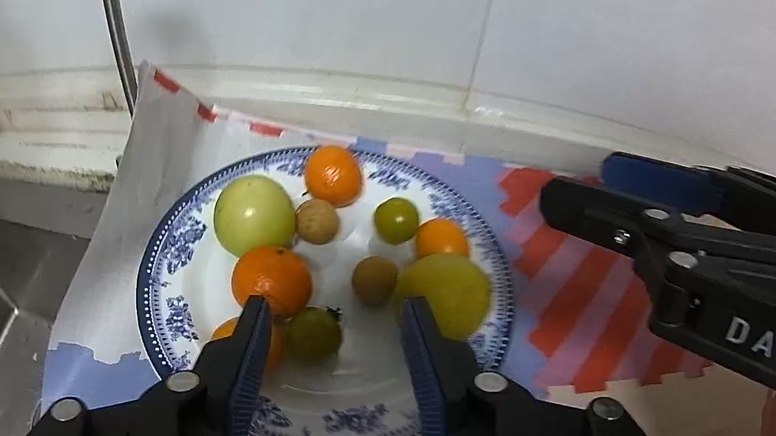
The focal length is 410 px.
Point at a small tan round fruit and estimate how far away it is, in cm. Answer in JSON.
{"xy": [375, 275], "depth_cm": 21.6}
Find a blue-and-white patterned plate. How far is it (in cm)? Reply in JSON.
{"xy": [349, 408], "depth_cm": 17.6}
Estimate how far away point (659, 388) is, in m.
0.18
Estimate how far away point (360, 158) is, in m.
0.30
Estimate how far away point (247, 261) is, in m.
0.20
